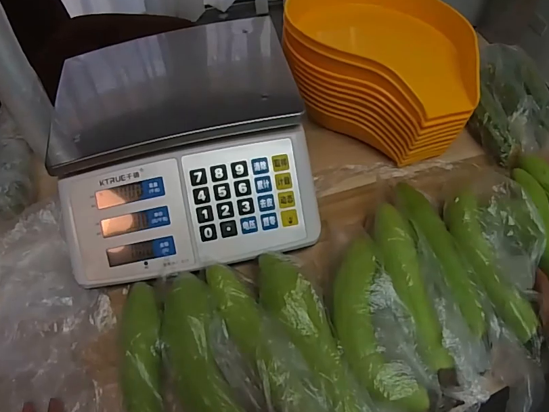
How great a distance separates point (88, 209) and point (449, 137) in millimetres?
436

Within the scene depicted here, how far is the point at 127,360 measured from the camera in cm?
36.7

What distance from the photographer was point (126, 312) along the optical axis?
41.6 cm

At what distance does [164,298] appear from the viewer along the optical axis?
420 millimetres

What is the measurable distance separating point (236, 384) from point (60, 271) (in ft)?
0.830

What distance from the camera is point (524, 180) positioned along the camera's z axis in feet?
1.628

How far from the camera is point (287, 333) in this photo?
1.261 ft

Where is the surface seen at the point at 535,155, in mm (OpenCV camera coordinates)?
(382, -90, 529)

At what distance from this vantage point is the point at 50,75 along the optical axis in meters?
1.350

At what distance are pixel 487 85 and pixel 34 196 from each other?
0.686m

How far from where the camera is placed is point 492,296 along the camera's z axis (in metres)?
0.407

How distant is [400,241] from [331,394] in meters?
0.180

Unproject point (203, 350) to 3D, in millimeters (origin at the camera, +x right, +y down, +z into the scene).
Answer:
(-68, 134, 373)

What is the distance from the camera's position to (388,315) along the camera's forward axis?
38.8cm

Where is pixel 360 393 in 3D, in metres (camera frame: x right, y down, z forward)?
(0.082, 0.174, 0.357)

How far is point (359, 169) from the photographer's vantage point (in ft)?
1.744

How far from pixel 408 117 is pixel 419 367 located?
0.279m
